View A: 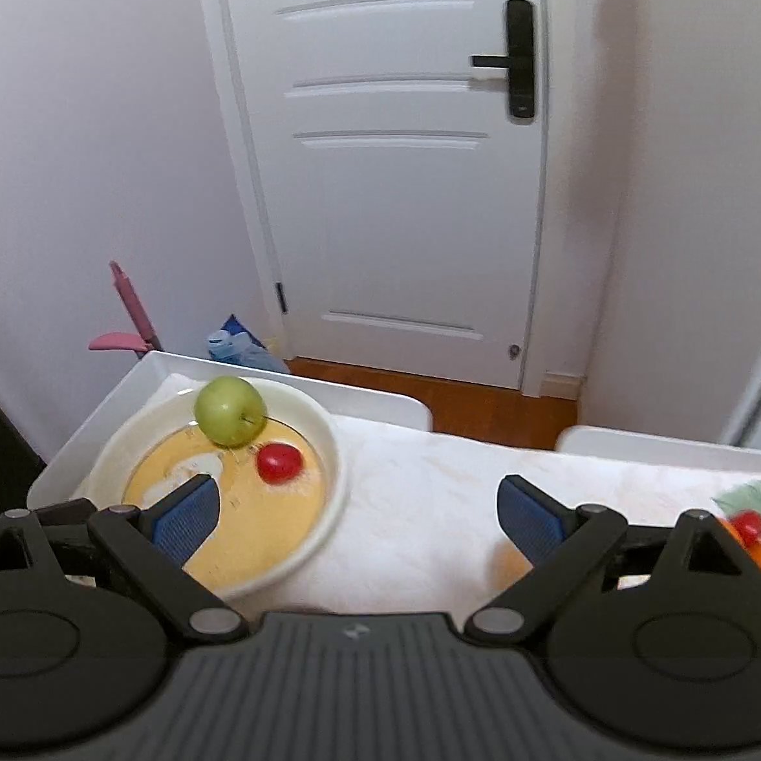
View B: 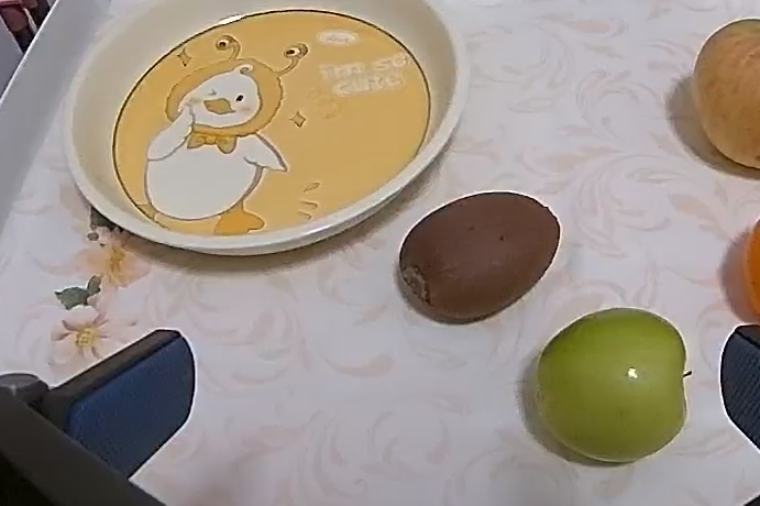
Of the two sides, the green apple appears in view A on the left.
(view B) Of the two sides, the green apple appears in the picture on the right.
